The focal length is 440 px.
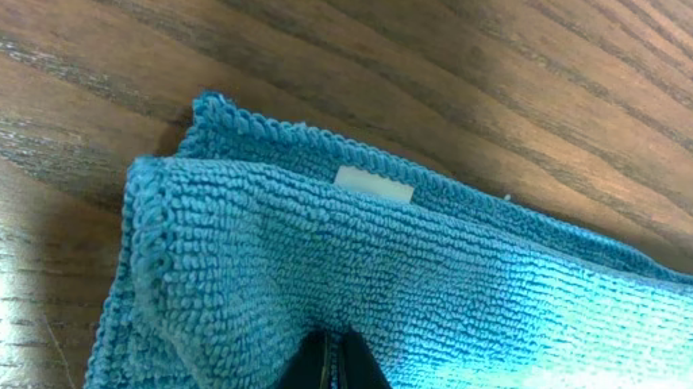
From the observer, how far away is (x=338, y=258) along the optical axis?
87mm

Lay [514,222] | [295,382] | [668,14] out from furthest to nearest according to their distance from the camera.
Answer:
[668,14], [514,222], [295,382]

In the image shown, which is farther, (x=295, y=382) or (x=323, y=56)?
(x=323, y=56)

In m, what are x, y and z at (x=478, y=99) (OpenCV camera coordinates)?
(0.033, -0.024, 0.111)

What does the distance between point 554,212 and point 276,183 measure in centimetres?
8.9

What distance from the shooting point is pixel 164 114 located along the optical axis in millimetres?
80

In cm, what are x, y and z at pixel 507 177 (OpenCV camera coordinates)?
(4.3, -0.5, 12.0)

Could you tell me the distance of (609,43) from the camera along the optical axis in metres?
0.129

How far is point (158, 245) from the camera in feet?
0.222

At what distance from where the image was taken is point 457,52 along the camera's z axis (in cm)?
10.6

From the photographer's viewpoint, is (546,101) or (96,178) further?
(546,101)

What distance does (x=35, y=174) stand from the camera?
7.3 centimetres

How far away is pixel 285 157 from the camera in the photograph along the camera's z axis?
0.283ft

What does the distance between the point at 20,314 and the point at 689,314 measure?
0.169 metres

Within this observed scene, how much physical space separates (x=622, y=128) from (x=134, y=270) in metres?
0.141

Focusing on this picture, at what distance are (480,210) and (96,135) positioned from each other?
8.5 cm

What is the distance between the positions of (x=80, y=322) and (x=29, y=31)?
0.052 meters

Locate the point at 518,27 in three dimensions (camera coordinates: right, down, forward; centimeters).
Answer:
(4.4, -4.3, 11.3)

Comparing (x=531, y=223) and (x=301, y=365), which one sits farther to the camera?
(x=531, y=223)

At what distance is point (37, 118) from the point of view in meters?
0.072

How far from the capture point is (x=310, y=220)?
83 mm

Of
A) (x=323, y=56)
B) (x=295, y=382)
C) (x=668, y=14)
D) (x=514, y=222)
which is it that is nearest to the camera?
(x=295, y=382)

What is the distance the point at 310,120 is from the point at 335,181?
0.014m
